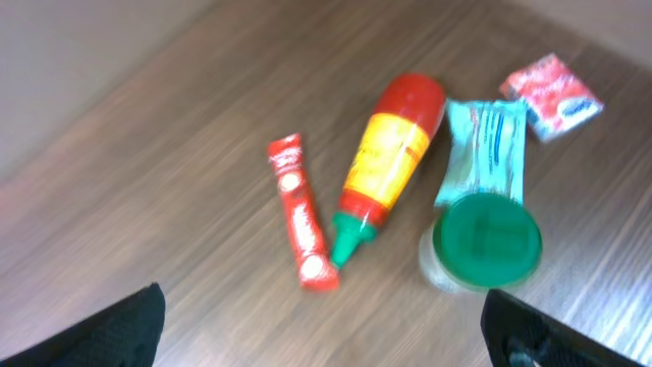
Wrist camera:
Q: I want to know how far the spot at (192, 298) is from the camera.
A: 30.6 cm
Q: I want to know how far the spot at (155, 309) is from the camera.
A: 9.0 cm
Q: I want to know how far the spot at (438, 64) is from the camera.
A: 37.1 cm
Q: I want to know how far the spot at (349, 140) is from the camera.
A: 34.8 cm
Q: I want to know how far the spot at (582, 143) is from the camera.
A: 32.4 cm
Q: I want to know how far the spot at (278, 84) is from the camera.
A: 38.0 cm
